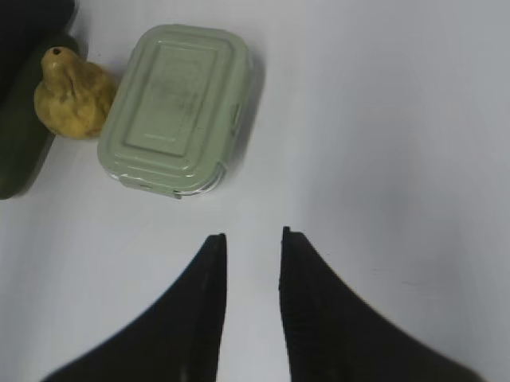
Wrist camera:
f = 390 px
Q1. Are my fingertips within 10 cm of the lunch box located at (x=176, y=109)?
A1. no

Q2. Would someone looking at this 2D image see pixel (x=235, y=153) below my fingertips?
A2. no

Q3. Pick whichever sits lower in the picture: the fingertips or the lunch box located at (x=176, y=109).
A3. the fingertips

